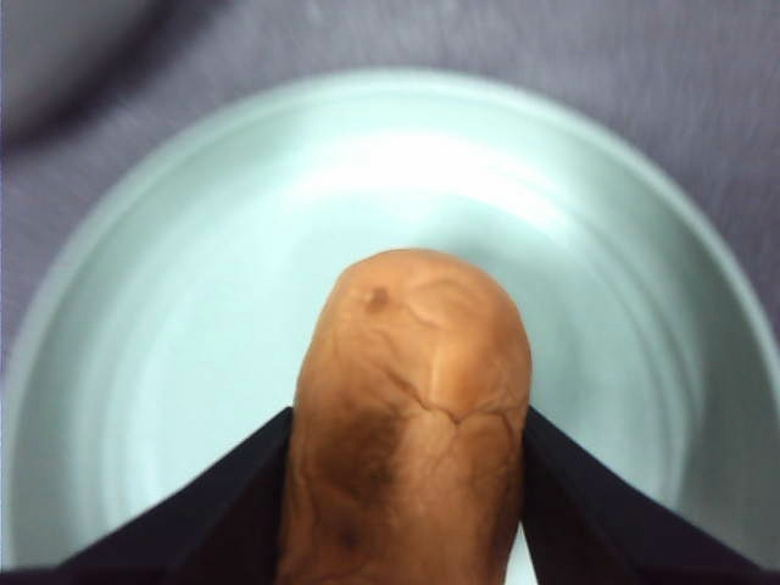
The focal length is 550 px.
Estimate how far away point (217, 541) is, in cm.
7.8
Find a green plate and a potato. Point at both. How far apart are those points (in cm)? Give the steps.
Green plate: pixel (163, 340), depth ≈ 17.4 cm
Potato: pixel (405, 466), depth ≈ 9.7 cm
Gap in the image plane ≈ 7.7 cm
Depth gap = 17.4 - 9.7 = 7.7 cm
Total distance = √(gap in the image plane² + depth gap²) = √(7.7² + 7.7²) = 10.9 cm
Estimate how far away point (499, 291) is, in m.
0.122
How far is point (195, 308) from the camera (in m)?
0.176
